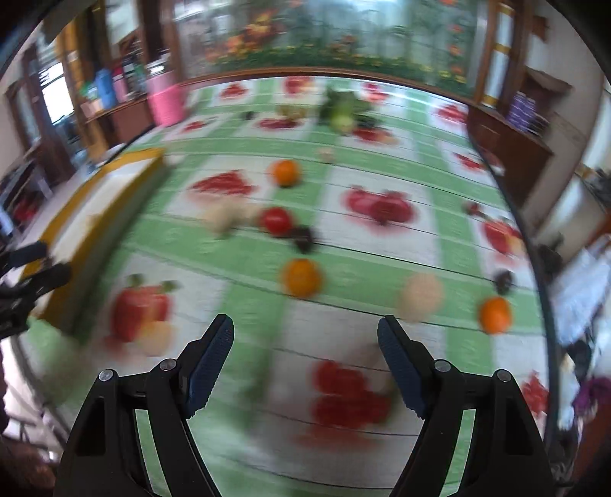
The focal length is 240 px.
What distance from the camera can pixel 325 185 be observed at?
0.279 m

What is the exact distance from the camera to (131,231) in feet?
0.788

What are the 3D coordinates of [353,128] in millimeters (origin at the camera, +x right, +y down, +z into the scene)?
(86, -221, 360)

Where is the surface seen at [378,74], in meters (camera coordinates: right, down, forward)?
(0.391, -0.939, 0.910)

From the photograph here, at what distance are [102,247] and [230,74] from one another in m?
1.299

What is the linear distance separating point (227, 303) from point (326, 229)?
0.393ft

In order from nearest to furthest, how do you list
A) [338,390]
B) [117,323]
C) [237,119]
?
[338,390] < [117,323] < [237,119]

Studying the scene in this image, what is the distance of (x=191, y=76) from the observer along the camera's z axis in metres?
1.039

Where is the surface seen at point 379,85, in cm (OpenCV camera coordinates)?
(18.2, -40.5, 43.2)

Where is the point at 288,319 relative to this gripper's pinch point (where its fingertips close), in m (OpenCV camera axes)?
(-0.013, 0.014, 0.051)

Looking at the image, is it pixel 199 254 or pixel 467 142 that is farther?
pixel 467 142

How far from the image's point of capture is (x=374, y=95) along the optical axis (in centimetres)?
44.9

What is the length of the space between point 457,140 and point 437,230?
13.51 inches

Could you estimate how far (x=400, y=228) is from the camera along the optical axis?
0.782 feet

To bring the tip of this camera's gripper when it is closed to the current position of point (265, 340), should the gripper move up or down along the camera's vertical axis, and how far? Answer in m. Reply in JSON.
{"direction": "down", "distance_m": 0.028}

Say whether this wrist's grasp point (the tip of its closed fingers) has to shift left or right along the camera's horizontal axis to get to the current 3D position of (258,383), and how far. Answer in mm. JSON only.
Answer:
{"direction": "left", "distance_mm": 34}

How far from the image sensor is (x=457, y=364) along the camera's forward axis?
0.148 meters

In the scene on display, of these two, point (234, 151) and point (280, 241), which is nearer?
point (280, 241)

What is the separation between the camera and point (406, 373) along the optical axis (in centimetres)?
7.8

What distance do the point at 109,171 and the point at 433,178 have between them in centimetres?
57.5

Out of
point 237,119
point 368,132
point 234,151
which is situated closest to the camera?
point 234,151

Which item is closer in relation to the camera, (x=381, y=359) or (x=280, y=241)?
(x=381, y=359)

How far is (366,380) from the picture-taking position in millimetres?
149

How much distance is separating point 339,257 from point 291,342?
90 millimetres

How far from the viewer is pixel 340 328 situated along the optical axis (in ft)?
0.573

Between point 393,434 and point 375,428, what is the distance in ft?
0.052

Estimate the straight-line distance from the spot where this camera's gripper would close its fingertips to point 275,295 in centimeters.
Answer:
6.8
